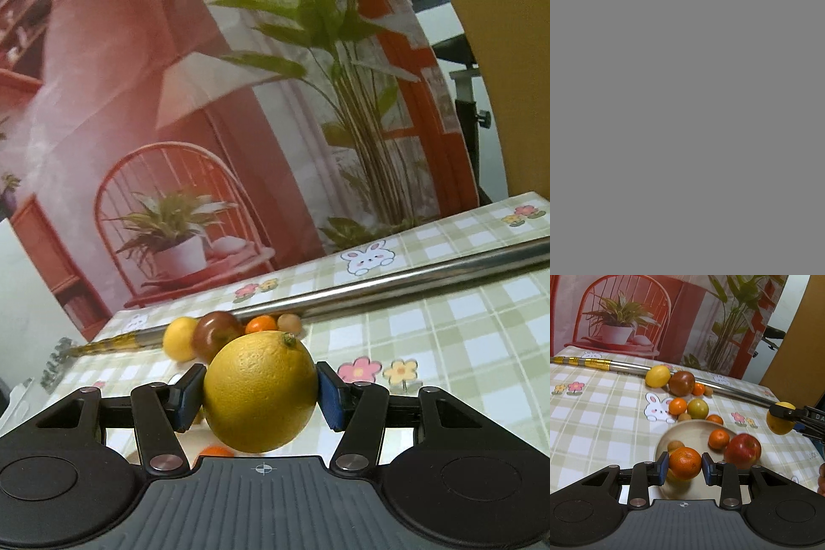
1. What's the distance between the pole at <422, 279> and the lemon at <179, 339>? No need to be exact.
Approx. 29 cm.
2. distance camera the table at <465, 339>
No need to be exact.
Approx. 24 cm.
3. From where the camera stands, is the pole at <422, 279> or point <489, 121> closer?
The pole at <422, 279>.
